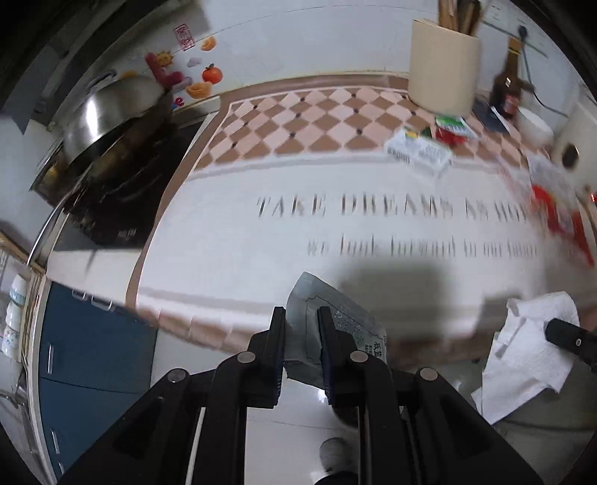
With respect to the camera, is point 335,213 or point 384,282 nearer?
point 384,282

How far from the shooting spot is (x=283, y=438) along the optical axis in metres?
0.751

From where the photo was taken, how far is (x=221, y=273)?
27.3 cm

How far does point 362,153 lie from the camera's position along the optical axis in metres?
0.325

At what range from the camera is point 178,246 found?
0.311 metres

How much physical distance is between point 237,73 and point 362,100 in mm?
342

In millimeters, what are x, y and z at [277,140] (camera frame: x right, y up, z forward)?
(-43, 207, 385)

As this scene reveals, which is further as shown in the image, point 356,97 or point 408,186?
point 356,97

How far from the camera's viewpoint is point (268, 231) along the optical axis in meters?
0.288

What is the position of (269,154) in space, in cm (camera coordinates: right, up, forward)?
(-5.4, 17.1, 36.8)

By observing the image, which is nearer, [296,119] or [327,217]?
[327,217]

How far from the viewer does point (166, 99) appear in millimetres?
341

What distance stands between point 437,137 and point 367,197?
0.212m

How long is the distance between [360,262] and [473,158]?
11.38 inches

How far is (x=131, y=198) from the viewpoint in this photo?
1.392ft

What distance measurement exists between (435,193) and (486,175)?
0.407 ft

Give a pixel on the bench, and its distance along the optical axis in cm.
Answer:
[336, 187], 30.1 cm

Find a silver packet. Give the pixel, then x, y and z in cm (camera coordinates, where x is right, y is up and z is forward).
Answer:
(349, 319), at (3.0, -4.0, 13.4)

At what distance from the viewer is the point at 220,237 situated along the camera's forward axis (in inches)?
11.82
